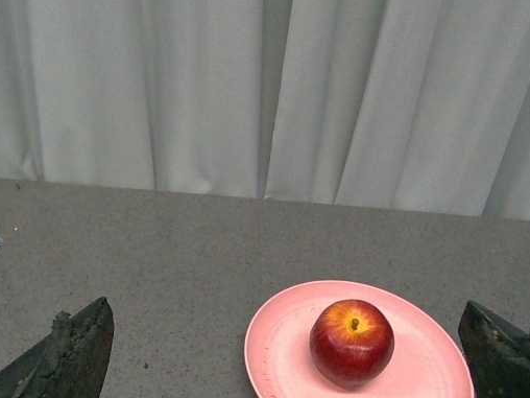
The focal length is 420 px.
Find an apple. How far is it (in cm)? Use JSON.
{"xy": [351, 334], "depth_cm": 38.4}
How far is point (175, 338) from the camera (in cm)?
46.0
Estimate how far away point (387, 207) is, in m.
0.751
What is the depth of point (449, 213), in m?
0.745
